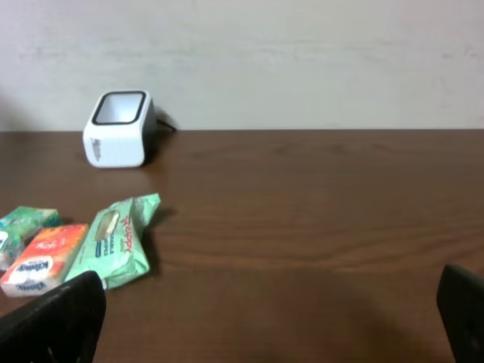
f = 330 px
Q1. Does aligning the hand with the mint packet @ (110, 256) involve moving right? Answer yes or no.
A1. No.

Q2. How much farther forward along the gripper's axis is the orange packet @ (36, 273) than the fingertips?
A2. 149 millimetres.

Q3. what's the forward distance to the mint packet @ (110, 256) from the fingertips along the approach axis
A3. 164 millimetres.

Q4. If the gripper were to line up with the orange packet @ (36, 273), would it shift left or right?
A4. Left.

